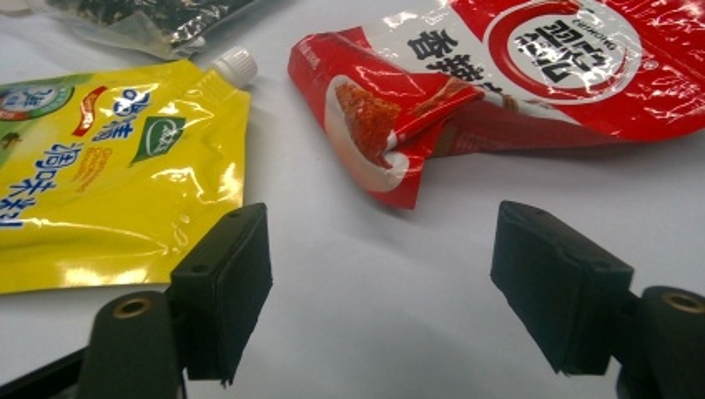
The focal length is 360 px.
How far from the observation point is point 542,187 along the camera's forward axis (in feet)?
0.53

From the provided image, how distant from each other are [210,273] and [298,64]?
0.16 meters

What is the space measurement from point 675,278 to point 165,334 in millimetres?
166

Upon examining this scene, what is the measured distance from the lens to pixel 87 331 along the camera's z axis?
13.2 cm

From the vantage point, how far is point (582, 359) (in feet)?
0.23

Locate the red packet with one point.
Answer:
[532,75]

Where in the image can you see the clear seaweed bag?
(157, 17)

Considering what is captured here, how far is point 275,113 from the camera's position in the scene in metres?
0.21

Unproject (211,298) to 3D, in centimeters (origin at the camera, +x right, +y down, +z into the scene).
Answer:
(-2.4, 1.7, 6.3)

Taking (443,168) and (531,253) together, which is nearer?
(531,253)

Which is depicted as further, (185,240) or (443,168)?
(443,168)

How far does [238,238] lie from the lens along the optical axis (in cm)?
7.6

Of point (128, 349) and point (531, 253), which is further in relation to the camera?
point (531, 253)

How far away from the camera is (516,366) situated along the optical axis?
0.12m

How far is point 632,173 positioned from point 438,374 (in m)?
0.13

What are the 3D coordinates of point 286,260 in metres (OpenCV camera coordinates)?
(-0.026, 0.025, 0.146)

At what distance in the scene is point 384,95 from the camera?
0.15m

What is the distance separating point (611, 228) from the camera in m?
0.15

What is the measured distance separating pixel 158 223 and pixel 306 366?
80 millimetres
